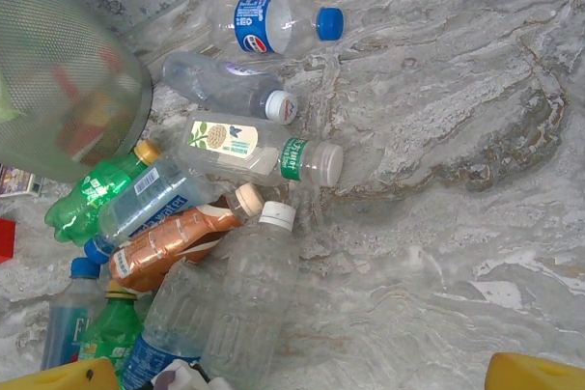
Prompt: Copying the photo's arrangement of the green soda bottle at x=74, y=214 and the brown bottle at x=187, y=236 onto a shelf, which side would the green soda bottle at x=74, y=214 occupy, right or left?
Response: left

Prompt: If this photo were mirrored horizontally, which would appear on the left, the brown bottle at x=187, y=236 or the green soda bottle at x=74, y=214?
Response: the brown bottle

